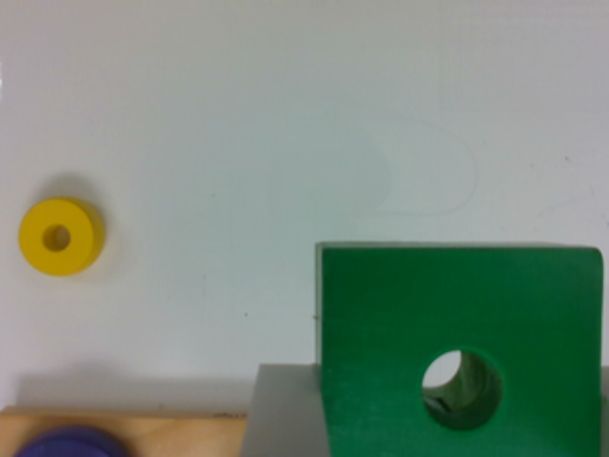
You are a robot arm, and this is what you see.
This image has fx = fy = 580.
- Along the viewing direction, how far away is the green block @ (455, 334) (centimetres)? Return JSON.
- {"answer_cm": 10.9}
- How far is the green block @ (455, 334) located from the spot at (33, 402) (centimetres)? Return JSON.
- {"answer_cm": 33.1}
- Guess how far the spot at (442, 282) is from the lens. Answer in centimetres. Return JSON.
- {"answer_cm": 10.8}
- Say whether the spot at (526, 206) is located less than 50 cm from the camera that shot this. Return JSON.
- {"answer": true}
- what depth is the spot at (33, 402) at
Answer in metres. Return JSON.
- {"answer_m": 0.362}
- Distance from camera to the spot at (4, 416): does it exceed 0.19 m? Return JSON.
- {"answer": true}
